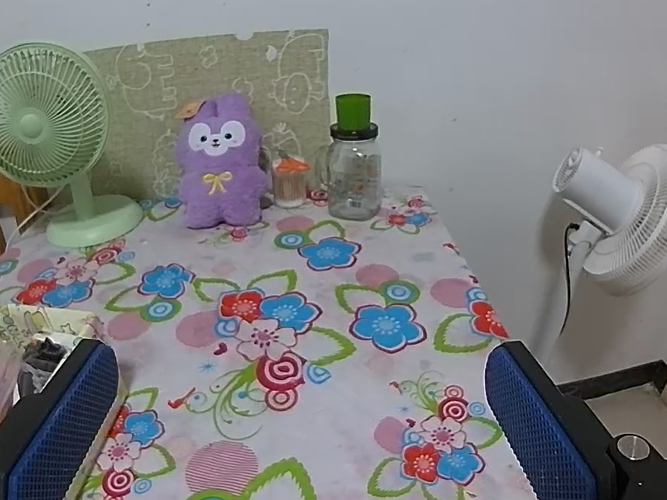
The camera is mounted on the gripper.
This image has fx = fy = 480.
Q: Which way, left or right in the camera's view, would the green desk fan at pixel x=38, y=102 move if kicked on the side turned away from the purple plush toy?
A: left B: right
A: B
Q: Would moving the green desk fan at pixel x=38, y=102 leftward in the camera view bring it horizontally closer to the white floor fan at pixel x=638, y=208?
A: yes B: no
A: B
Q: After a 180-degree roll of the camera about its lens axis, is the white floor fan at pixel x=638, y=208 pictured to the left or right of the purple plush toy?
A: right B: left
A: B
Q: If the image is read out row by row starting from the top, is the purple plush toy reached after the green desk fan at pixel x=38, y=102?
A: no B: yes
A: B
